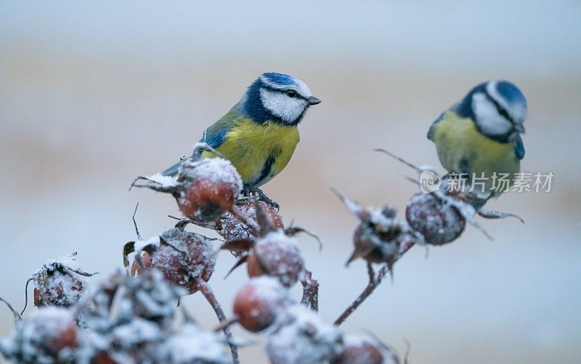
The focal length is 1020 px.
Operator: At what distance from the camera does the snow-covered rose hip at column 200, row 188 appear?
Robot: Roughly 46.6 centimetres
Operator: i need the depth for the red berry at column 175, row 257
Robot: Roughly 47.9 centimetres
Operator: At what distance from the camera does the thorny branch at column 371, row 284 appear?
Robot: Roughly 45.6 centimetres
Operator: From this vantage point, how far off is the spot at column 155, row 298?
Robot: Roughly 39.6 centimetres
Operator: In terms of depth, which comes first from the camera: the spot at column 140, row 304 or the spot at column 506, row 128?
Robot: The spot at column 140, row 304
